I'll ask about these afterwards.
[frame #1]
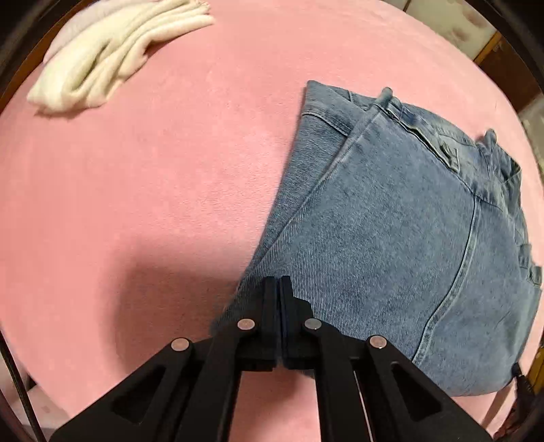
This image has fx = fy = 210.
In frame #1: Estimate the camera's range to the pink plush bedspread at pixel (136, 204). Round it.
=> Somewhere near 15 cm.
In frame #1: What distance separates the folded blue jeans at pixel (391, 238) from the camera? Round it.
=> I'd estimate 14 cm.
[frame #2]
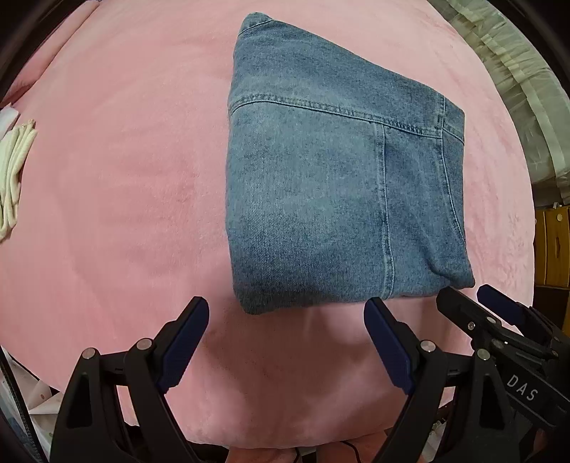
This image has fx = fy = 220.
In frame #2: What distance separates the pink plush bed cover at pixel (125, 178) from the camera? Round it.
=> It's roughly 24 cm from the lens.
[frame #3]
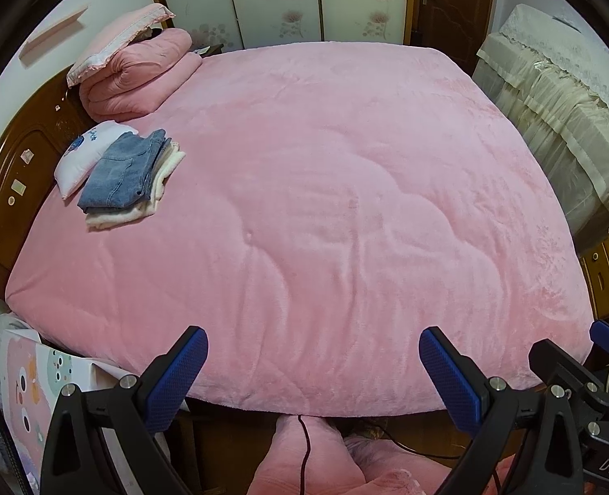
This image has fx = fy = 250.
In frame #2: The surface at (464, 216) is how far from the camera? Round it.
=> About 26 cm from the camera.
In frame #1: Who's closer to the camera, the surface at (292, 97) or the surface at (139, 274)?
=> The surface at (139, 274) sits closer.
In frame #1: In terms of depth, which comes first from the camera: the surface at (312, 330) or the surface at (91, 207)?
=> Should be the surface at (312, 330).
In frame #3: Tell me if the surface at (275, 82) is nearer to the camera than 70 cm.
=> No.
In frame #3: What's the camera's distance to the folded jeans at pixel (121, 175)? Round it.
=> The depth is 56 cm.
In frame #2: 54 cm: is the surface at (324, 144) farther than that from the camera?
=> No.
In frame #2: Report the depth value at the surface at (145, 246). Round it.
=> Close to 24 cm.
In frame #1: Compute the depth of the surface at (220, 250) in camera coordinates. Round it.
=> The depth is 15 cm.
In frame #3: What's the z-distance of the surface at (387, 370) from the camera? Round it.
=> 35 cm from the camera.
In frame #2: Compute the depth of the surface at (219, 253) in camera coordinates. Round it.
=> Looks like 24 cm.
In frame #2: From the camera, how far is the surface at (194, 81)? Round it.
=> Approximately 25 cm.
